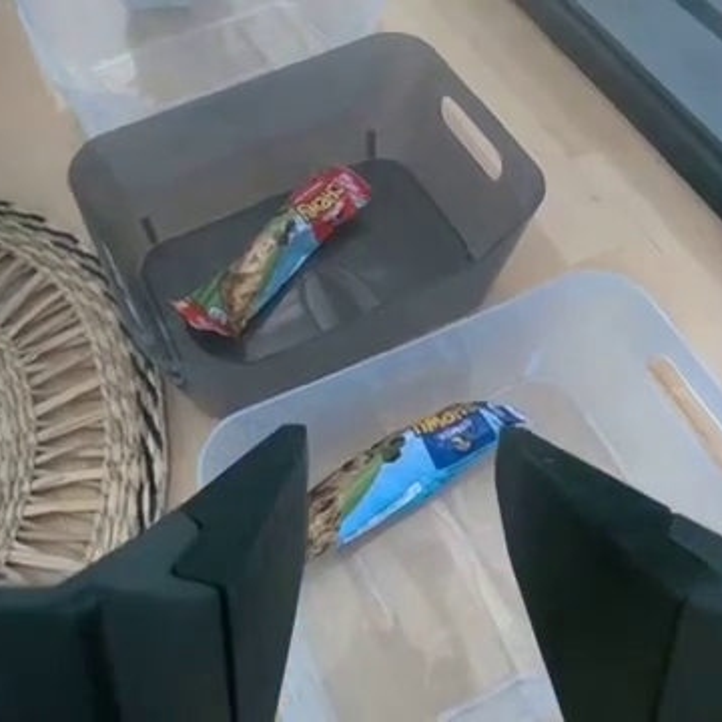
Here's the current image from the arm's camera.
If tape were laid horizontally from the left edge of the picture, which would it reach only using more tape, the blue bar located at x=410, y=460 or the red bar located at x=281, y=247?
the blue bar
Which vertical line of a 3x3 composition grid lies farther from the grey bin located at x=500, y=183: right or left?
left
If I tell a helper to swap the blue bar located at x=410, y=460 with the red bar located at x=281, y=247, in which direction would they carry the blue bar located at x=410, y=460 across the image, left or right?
left
